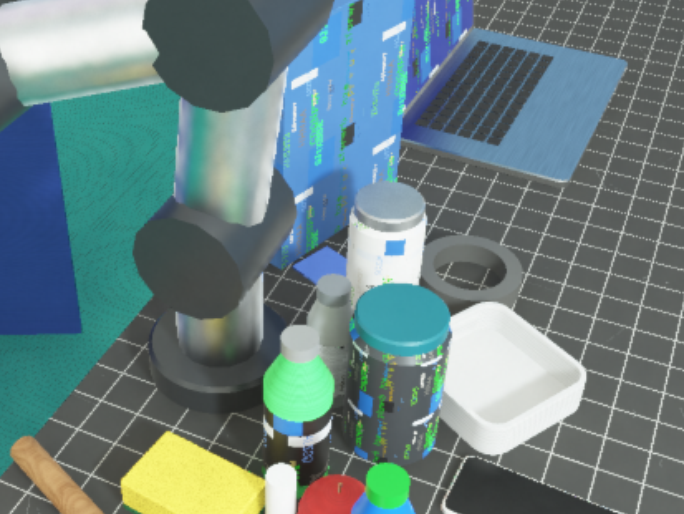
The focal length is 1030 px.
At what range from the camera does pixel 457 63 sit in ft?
4.828

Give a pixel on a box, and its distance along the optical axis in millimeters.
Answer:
[346,101], 1067 millimeters

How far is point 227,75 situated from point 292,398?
257 mm

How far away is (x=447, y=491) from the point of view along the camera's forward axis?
0.885m

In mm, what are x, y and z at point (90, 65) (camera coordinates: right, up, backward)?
(-185, 141, -741)

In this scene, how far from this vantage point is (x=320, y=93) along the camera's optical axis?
102.3cm

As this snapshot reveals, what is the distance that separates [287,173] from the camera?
1.039 m

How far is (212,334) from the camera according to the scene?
3.010 ft

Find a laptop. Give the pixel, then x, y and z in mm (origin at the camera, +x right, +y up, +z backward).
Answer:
(491, 73), at (206, 255, -1450)

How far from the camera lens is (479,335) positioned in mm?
1045

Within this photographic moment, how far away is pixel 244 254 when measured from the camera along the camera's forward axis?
2.751 ft

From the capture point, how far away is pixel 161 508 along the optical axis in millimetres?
823

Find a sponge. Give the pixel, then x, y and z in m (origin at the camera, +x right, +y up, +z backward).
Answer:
(194,496), at (-0.119, -0.194, -0.828)

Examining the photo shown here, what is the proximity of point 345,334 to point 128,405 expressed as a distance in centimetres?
21.8

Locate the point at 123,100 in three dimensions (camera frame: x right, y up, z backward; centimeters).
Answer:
(-59.2, 42.5, -274.3)
